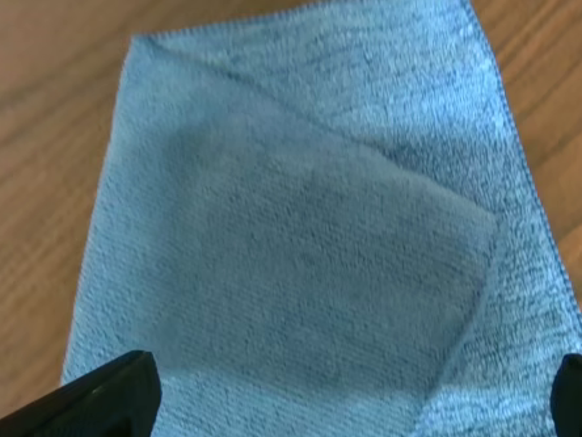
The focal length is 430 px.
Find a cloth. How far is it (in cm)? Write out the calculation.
Pixel: (324, 263)
Opposite edges: (92, 221), (546, 223)
Span in pixels = √((546 - 92)² + (223 - 221)²) = 454 px
Real span ≈ 16.3 cm
Distance from the camera = focal length × real span / span in pixels = 430 × 16.3 / 454 = 15.4 cm
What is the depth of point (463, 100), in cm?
15.6
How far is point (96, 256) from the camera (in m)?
0.155
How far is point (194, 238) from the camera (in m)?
0.159
